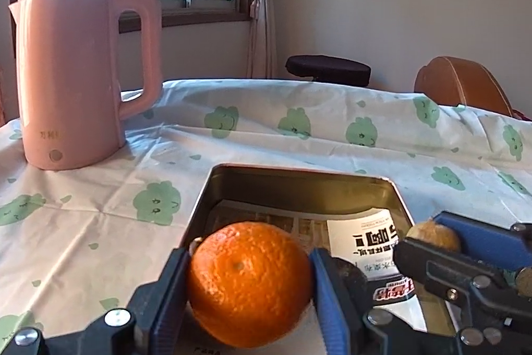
The estimated depth of the large round orange @ (251, 281) from the camera is 3.8 inches.
The physical width of the large round orange @ (251, 281) comes out to 1.7 inches.
